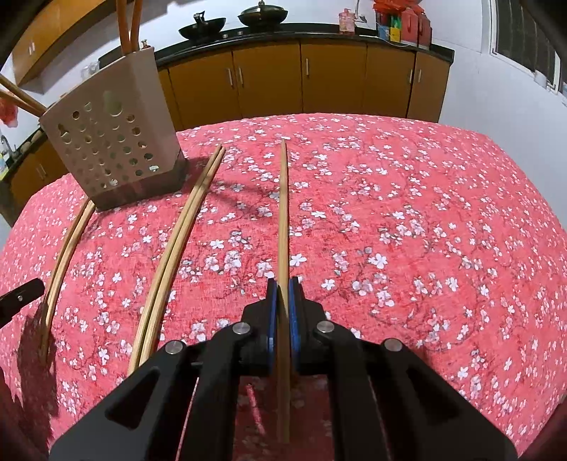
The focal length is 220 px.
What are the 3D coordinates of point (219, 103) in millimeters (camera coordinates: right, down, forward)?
(-385, -769, 1131)

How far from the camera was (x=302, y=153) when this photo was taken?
23.1 cm

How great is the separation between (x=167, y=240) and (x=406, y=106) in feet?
5.74

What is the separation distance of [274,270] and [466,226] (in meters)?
0.18

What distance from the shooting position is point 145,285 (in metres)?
0.14

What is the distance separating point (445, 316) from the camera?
0.11 m

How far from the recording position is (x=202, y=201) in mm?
190

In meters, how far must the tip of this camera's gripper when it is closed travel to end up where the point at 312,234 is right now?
0.05

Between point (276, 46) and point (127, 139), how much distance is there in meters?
1.21

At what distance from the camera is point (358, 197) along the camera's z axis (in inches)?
7.18

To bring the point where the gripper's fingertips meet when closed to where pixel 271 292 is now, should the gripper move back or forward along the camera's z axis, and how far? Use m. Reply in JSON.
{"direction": "back", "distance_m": 0.027}

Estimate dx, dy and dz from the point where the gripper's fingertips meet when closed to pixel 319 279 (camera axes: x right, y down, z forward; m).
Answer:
(0.022, -0.005, 0.006)

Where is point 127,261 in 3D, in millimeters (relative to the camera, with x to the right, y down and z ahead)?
(-134, 26, 151)

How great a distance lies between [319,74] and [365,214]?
4.253ft

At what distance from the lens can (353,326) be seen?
114 mm

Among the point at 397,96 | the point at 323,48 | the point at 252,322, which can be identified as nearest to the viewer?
the point at 252,322

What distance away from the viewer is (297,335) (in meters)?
0.07

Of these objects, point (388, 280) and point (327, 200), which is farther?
point (327, 200)

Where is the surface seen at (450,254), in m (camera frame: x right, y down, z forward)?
(0.134, 0.020, 0.137)

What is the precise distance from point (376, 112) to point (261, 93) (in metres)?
0.81

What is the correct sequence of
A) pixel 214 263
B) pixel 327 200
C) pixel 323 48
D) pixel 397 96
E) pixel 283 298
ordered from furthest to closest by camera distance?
pixel 397 96, pixel 323 48, pixel 327 200, pixel 214 263, pixel 283 298

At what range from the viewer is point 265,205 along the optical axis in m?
0.18

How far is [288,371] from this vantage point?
0.10m

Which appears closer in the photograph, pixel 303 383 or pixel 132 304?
pixel 303 383

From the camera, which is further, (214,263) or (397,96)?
(397,96)

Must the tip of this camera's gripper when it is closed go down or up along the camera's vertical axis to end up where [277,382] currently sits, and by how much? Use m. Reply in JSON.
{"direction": "down", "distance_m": 0.044}

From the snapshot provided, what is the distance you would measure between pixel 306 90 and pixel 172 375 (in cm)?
143.1
